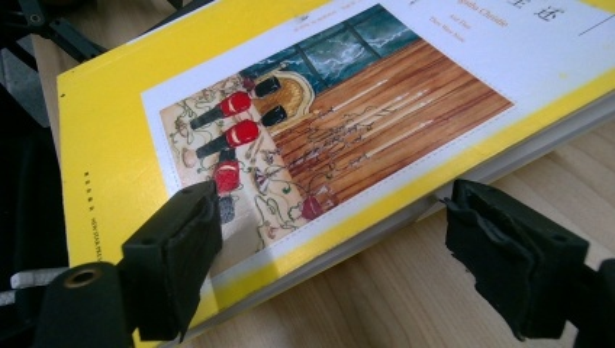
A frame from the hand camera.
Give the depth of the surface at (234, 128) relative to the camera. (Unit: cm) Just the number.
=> 13
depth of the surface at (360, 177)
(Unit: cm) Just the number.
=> 11
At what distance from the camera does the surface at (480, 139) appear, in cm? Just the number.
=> 10
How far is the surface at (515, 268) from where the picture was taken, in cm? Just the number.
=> 7
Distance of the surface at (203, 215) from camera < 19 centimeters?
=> yes
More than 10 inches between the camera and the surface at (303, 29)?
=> no
